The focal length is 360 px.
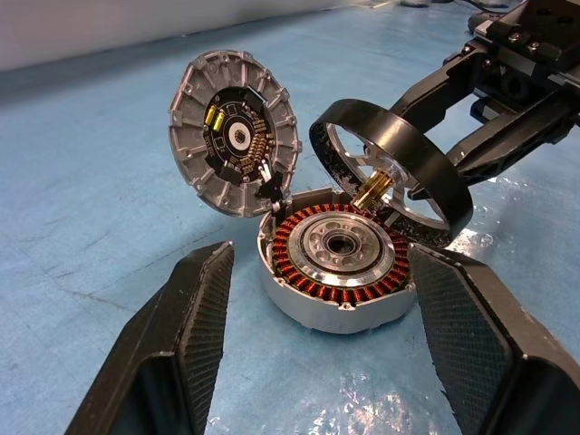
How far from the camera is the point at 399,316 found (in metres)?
0.186

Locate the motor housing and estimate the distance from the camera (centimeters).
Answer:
(340, 266), 18.8 centimeters

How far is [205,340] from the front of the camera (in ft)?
0.251

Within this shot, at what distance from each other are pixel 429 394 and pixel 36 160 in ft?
1.139

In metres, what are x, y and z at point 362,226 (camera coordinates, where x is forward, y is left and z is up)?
(0.210, -0.042, -0.003)

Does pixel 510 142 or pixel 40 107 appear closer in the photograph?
pixel 510 142

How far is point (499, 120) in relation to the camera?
0.152 metres

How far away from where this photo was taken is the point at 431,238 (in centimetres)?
19.5

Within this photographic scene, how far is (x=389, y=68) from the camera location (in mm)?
515

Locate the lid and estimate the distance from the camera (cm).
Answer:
[236,131], 20.1 cm

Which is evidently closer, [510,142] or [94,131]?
[510,142]

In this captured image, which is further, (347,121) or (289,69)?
(289,69)

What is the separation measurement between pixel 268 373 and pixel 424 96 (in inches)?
6.15

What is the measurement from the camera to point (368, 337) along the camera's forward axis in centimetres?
18.9

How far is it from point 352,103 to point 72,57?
526 millimetres

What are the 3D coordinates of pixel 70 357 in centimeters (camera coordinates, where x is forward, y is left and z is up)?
(17.7, 11.0, -6.9)

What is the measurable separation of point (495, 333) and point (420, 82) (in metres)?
0.152

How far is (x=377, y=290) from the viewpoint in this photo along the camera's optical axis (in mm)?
179

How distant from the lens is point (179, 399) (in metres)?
0.066
